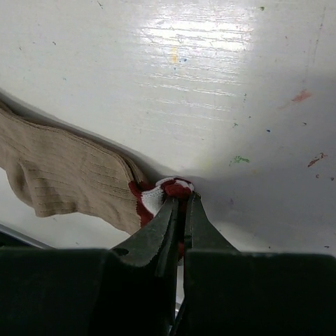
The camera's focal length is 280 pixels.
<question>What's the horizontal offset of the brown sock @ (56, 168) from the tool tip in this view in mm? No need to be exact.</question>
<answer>87 mm to the left</answer>
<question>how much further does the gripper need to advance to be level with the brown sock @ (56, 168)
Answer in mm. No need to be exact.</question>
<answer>33 mm</answer>
